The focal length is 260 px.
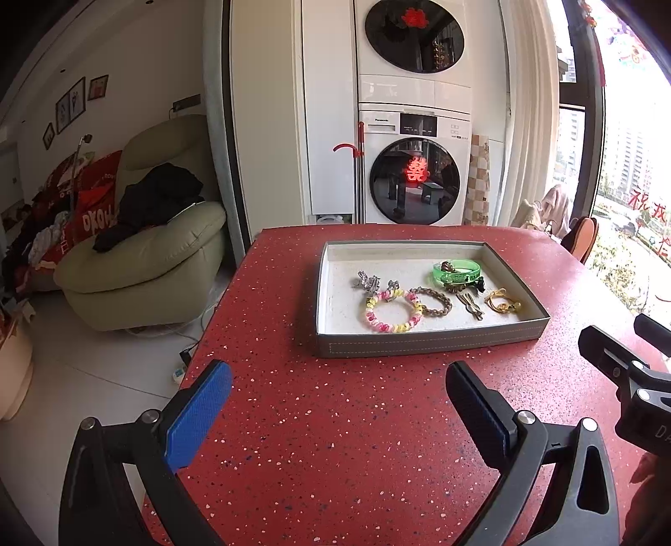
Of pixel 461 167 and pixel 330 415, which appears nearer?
pixel 330 415

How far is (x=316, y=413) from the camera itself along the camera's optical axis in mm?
217

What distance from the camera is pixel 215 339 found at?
0.978 feet

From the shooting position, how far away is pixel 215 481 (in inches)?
6.13

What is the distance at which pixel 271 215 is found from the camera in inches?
42.24

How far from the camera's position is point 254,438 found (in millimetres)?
196

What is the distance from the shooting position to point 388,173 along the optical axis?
4.003 feet

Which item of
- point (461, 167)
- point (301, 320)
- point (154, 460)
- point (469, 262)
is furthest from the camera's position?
point (461, 167)

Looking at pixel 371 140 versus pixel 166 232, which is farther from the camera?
pixel 371 140

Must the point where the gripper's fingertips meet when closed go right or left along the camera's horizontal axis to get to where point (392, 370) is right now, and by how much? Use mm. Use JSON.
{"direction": "right", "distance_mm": 56}

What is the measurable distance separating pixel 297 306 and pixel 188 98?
201.2 centimetres

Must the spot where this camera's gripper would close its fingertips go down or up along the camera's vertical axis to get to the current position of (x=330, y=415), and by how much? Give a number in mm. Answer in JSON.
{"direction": "down", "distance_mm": 81}

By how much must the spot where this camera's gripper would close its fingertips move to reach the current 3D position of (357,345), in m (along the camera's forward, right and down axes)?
(0.125, 0.019, 0.024)

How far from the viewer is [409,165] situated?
46.86 inches

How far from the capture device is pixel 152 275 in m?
0.798

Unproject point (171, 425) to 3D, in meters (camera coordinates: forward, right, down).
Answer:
(0.060, -0.052, 0.043)

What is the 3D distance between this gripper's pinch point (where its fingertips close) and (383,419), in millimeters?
121

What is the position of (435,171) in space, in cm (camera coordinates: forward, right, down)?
(120.0, 51.3, -61.1)

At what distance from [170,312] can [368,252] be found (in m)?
0.908

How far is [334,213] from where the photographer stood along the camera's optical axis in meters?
1.386

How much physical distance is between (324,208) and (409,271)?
1.073 metres

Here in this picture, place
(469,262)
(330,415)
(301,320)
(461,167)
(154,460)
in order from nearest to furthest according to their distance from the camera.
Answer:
(154,460) → (330,415) → (301,320) → (469,262) → (461,167)

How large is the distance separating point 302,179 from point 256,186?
19.5 centimetres

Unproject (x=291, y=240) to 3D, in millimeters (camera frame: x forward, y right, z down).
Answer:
(518, -96, -95)

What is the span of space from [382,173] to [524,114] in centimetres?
85.4

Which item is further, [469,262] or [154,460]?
[469,262]

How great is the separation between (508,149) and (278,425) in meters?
1.788
